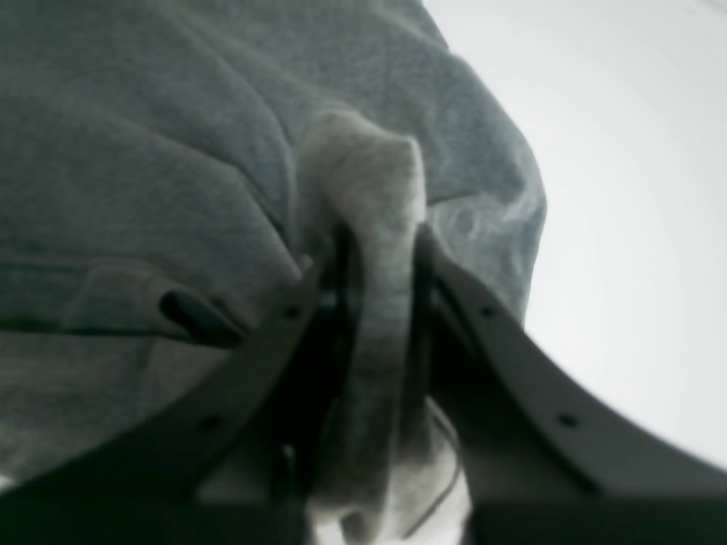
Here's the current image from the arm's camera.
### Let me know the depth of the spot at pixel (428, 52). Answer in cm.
28.7 centimeters from the camera.

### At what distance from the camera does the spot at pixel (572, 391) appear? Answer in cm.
6.2 centimeters.

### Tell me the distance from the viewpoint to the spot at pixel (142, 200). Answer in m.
Approximately 0.232 meters.

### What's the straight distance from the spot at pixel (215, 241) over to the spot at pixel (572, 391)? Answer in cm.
About 20.9 centimeters.

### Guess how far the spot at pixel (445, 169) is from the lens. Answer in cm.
27.9 centimeters or so.

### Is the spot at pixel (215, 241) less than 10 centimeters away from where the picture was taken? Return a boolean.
False

